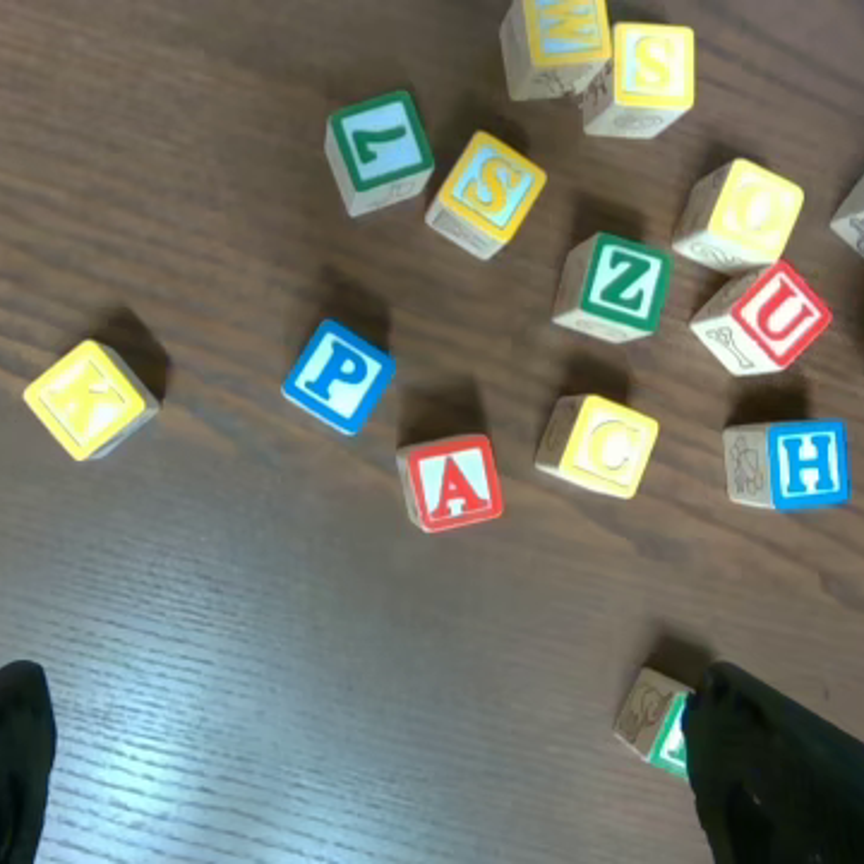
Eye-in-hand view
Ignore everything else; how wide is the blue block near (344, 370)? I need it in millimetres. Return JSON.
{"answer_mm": 30}

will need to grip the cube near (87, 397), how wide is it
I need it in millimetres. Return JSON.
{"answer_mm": 33}

